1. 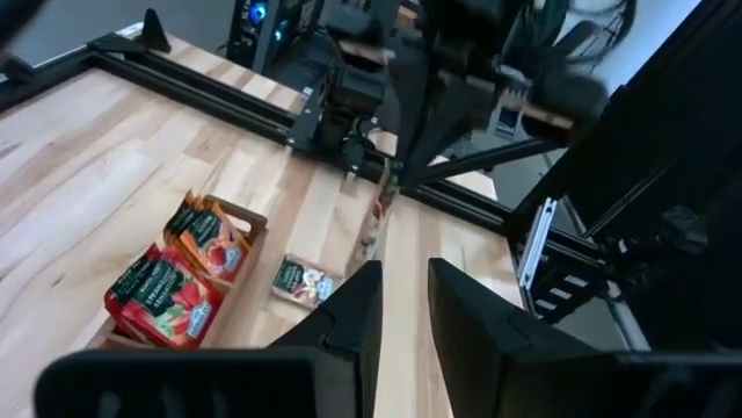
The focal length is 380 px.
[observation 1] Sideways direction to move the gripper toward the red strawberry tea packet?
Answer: left
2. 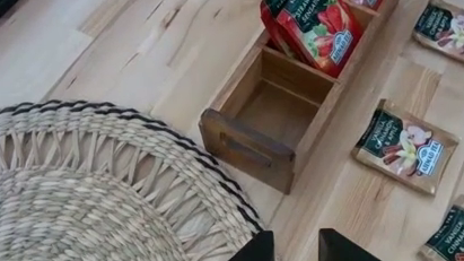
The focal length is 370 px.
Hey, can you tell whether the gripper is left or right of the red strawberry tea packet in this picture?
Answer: left
